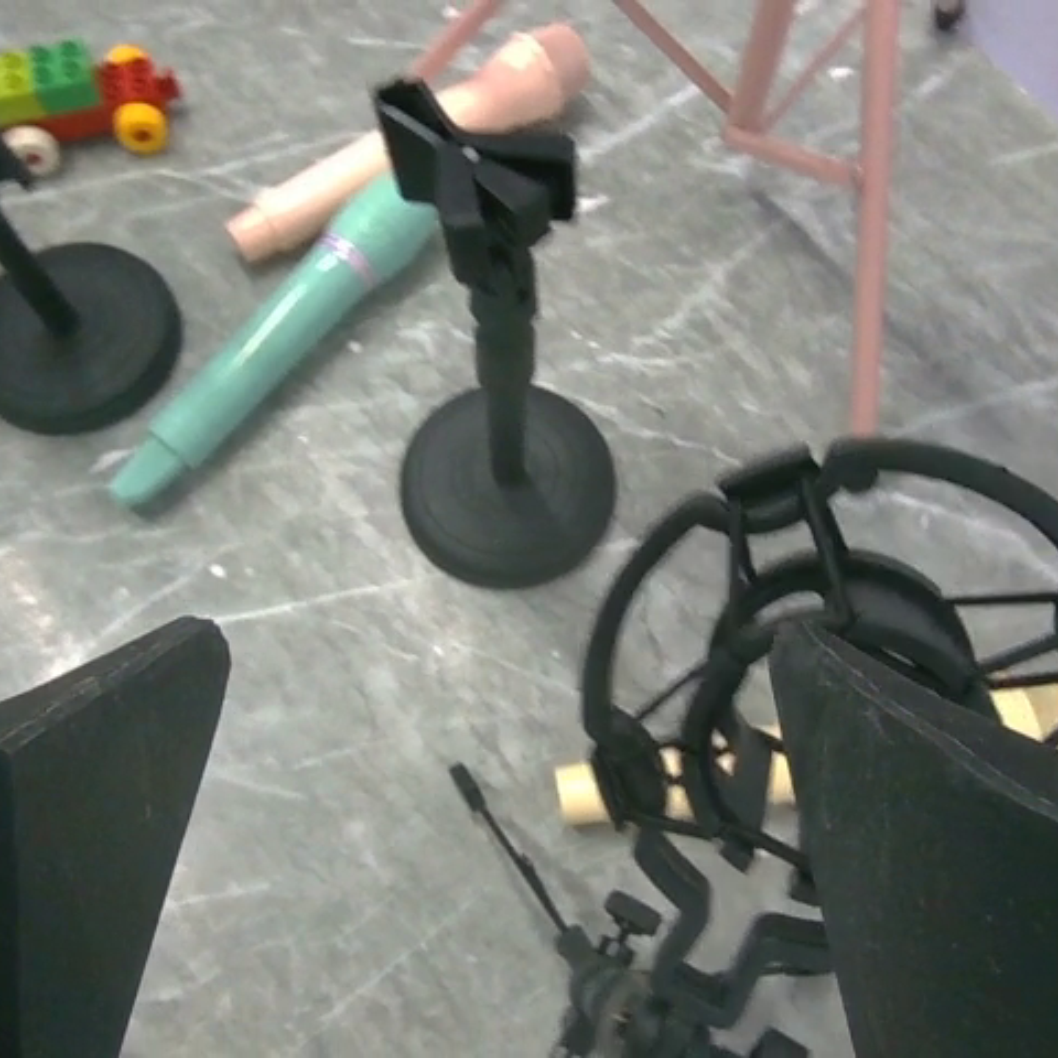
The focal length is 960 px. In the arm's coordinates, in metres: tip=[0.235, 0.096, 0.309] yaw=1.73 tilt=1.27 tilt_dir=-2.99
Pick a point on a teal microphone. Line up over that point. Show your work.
Teal microphone: pixel (382, 230)
Going straight down, the gripper lands at: (512, 827)
Offset right in the image ≈ -0.069 m
Offset up in the image ≈ 0.300 m
Image right, in the arm's axes = (cos(yaw), sin(yaw)) = (cos(1.73), sin(1.73)) = (-0.159, 0.987)
Image up, in the arm's axes = (-sin(yaw), cos(yaw)) = (-0.987, -0.159)
Move = offset right × image right + offset up × image up = -0.069 × (-0.159, 0.987) + 0.300 × (-0.987, -0.159) = (-0.285, -0.116) m
Goal = tip + move = (0.235, 0.096) + (-0.285, -0.116) = (-0.050, -0.020) m
Distance to move = √((-0.285)² + (-0.116)²) = 0.308 m
Lined up to begin with (within 0.02 m)? 0.308 ≥ 0.02, so no
